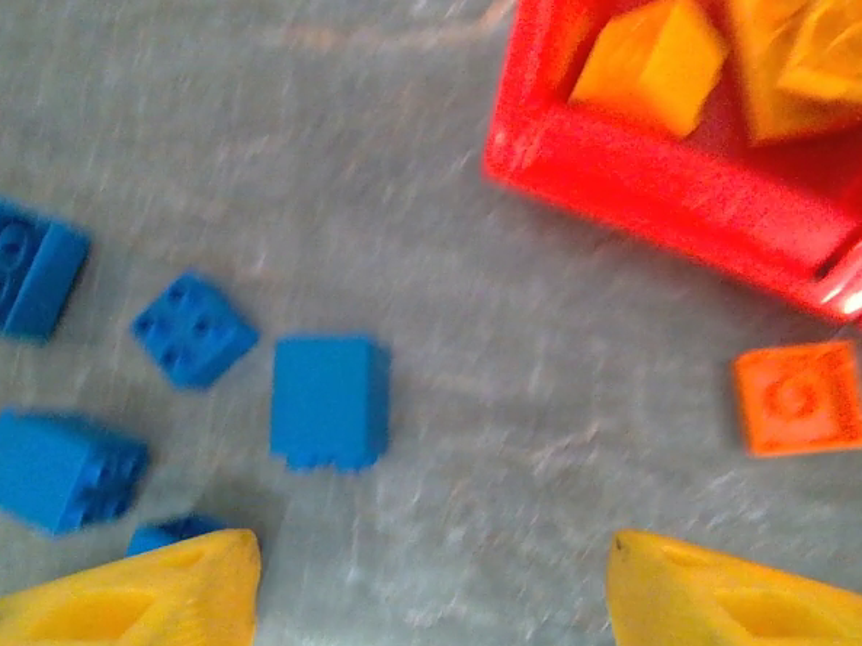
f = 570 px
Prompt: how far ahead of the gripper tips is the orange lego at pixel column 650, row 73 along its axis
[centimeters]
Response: 13.1 cm or so.

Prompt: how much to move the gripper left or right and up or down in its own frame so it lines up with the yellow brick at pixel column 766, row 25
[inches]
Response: The in-plane displacement from the gripper axis to the yellow brick at pixel column 766, row 25 amounts to 4.4 in to the right and 3.4 in up.

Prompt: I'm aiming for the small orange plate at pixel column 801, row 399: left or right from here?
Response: right

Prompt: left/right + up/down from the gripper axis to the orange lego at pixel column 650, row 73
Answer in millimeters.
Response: To center the orange lego at pixel column 650, row 73 on the tool axis, the gripper moves 69 mm to the right and 71 mm up.

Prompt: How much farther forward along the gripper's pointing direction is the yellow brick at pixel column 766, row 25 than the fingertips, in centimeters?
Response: That'd be 14.7 cm.

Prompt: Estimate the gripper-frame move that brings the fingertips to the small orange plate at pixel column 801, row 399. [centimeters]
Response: Move the gripper 11.6 cm to the right, 2.1 cm down and 8.3 cm forward.

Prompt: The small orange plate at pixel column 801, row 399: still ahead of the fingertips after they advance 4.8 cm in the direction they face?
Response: Yes.

